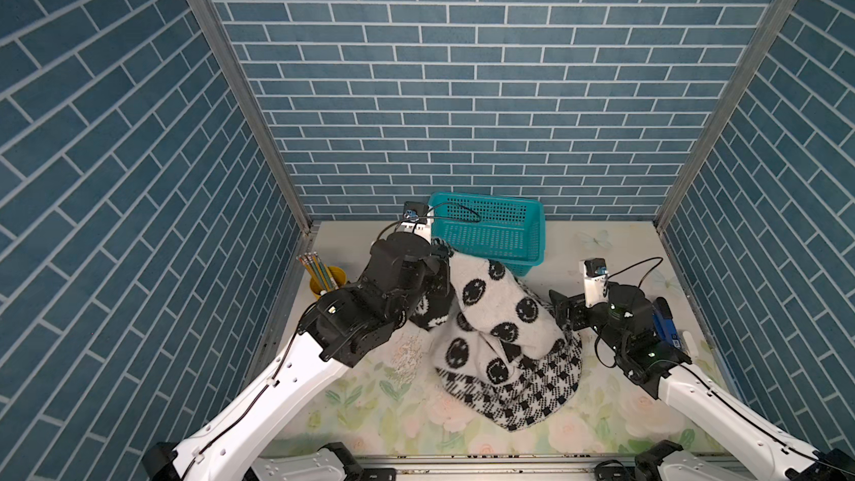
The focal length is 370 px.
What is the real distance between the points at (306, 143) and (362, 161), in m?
0.156
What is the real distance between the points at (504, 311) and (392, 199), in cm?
58.6
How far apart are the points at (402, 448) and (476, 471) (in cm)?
16.4
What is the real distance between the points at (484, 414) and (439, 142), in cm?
70.7
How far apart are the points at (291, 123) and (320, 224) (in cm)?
34.5
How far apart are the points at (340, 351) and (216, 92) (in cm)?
76.1
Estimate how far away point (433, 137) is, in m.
1.026
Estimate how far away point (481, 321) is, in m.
0.794
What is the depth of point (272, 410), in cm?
39.7
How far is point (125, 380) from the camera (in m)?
0.608
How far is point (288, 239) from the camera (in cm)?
117.7
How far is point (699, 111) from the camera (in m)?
0.972
